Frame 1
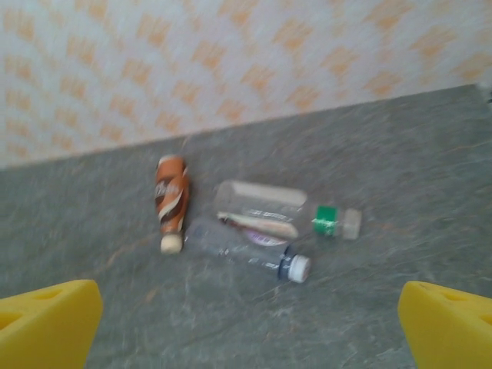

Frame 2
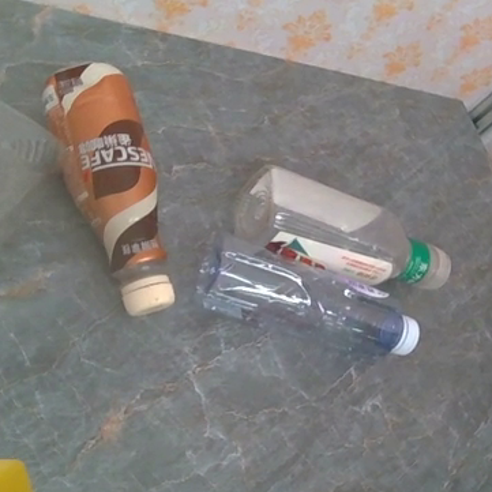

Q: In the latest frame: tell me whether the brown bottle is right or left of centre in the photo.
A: left
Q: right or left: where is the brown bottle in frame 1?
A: left
